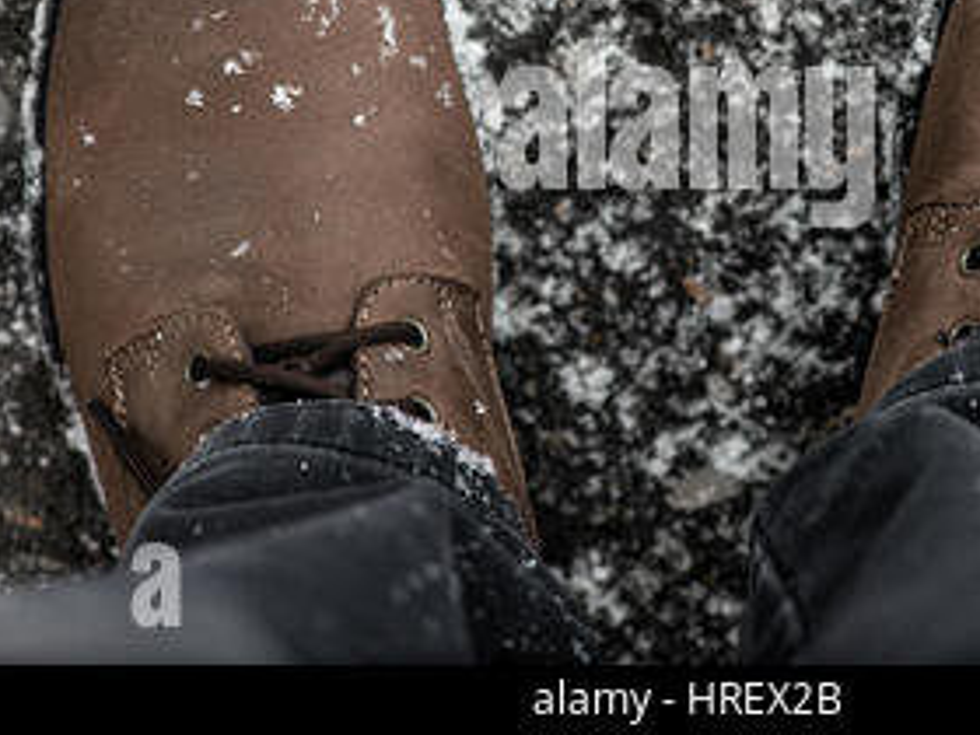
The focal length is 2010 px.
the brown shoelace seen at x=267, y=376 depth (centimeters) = 45.1
